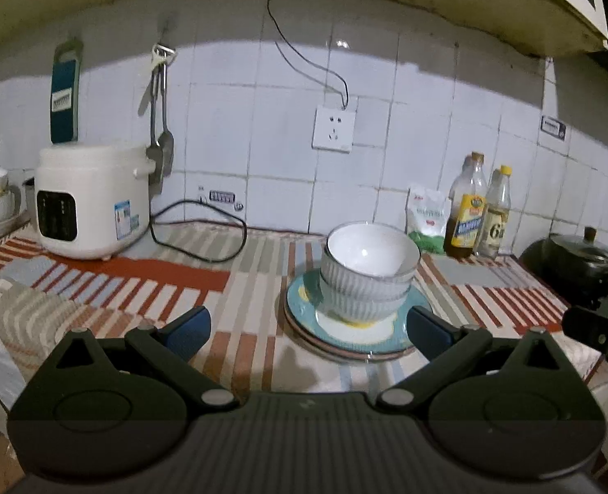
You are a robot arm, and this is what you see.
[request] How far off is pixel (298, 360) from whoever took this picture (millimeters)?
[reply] 349
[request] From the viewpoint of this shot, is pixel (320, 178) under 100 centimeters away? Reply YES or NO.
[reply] YES
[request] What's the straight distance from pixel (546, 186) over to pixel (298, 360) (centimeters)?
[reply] 84.3
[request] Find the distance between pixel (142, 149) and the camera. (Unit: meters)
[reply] 0.531
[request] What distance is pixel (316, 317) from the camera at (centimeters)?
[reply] 39.7
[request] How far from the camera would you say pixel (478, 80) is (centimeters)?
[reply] 57.4
